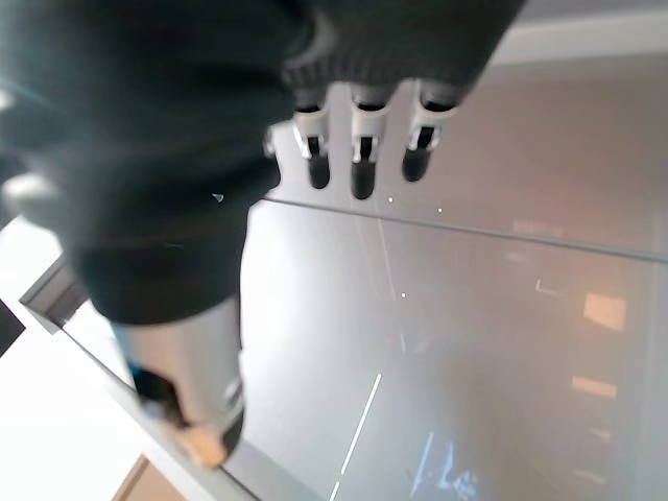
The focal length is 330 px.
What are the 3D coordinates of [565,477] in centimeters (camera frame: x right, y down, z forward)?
(18.5, 15.8, 24.5)

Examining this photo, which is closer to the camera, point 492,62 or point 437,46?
point 437,46

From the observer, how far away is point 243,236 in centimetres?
7.1

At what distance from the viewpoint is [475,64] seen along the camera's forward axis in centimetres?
8.6

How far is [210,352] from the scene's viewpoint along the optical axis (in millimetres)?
72

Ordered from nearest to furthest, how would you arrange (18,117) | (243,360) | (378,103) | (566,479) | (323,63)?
(18,117), (323,63), (378,103), (566,479), (243,360)

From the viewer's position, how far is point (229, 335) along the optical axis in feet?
0.24

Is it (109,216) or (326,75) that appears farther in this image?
(326,75)

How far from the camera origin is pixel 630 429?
246 mm

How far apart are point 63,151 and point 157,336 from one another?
34 mm

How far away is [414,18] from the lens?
6.8 centimetres

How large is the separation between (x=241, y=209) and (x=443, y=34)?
0.06 metres

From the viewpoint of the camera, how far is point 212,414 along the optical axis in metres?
0.08

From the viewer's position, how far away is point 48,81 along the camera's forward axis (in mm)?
39

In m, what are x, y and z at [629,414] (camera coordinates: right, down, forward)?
(0.240, 0.114, 0.251)

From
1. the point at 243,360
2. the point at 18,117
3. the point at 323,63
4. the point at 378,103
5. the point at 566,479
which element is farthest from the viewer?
the point at 243,360

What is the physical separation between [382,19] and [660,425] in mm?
342

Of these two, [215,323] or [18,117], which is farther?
[215,323]

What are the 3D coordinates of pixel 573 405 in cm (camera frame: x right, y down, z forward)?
(20.7, 11.3, 26.8)

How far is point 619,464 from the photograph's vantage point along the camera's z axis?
23.7 cm

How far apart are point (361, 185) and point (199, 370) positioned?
0.16m

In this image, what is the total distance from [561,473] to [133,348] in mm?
318
